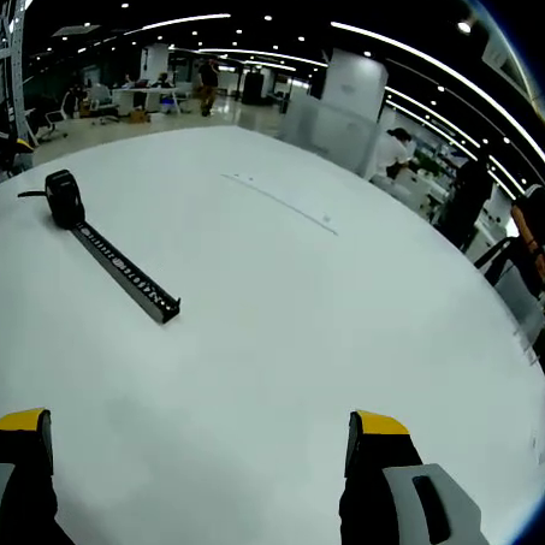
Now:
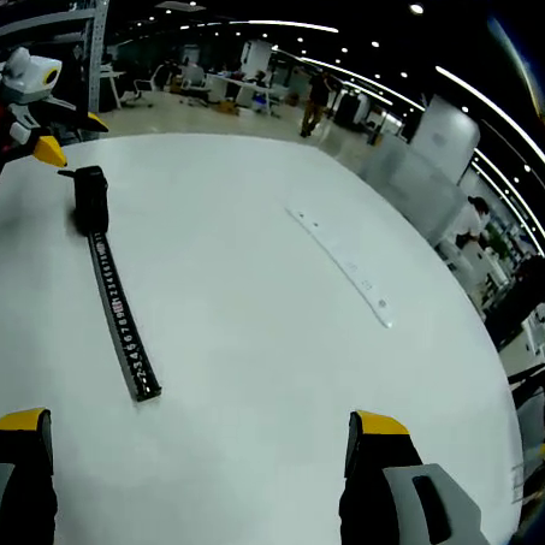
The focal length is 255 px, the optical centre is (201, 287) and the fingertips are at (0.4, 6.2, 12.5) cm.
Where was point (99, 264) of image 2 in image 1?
[90, 242]
